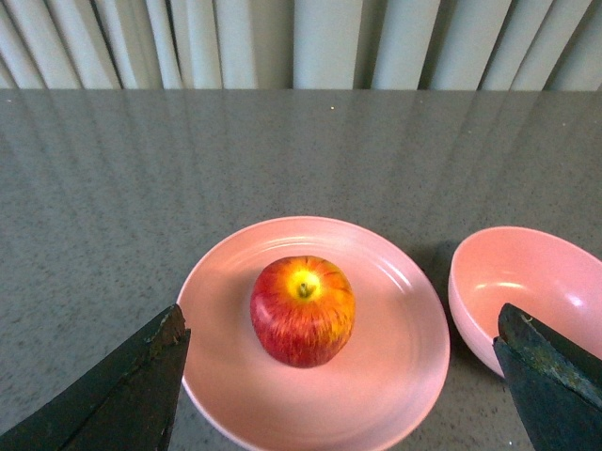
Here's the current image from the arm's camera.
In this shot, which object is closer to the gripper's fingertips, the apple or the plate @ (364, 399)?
the apple
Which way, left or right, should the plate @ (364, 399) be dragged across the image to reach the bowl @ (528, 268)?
right
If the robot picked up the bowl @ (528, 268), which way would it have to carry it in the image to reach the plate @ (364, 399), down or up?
down
